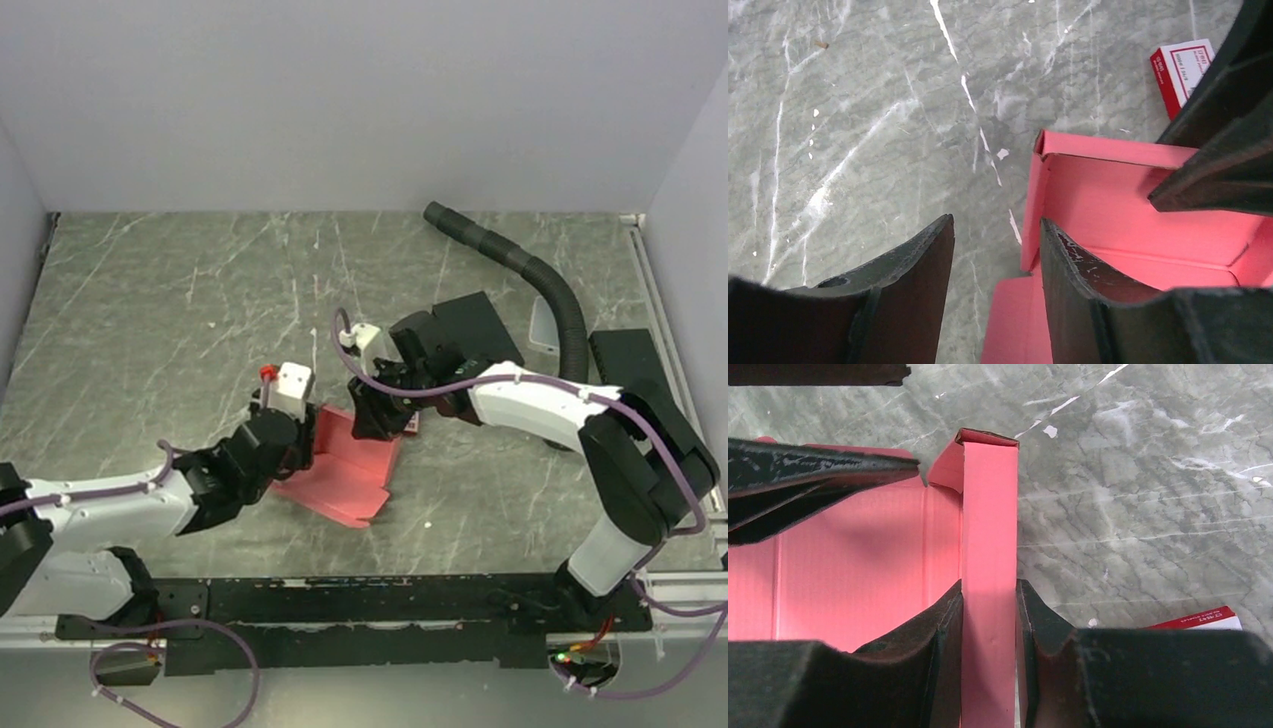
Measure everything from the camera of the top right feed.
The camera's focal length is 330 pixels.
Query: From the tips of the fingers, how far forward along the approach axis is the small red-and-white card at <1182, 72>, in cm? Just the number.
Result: 12
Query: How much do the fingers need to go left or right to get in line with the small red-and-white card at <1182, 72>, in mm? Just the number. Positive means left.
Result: -123
